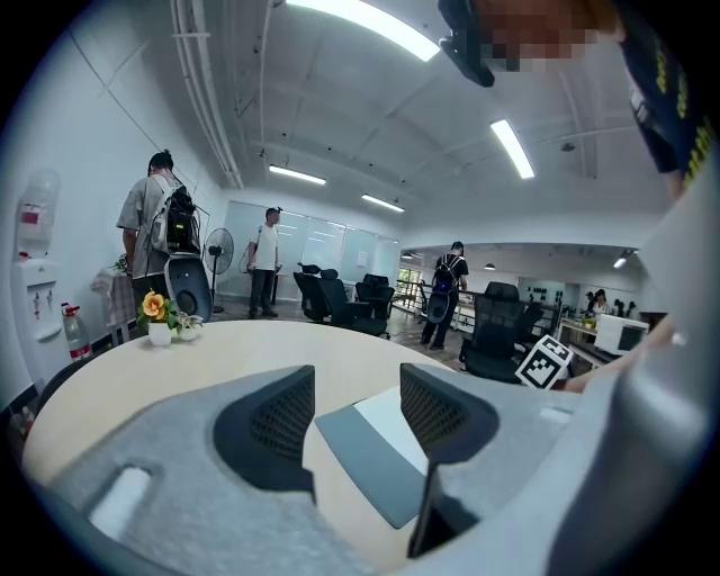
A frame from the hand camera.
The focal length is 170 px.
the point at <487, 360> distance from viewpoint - 1.20 m
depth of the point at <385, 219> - 5.37 m
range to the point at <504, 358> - 1.24 m
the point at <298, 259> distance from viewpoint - 4.29 m
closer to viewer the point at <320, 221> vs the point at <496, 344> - the point at <496, 344>
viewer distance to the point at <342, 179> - 4.23 m
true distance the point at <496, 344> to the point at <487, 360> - 0.22 m
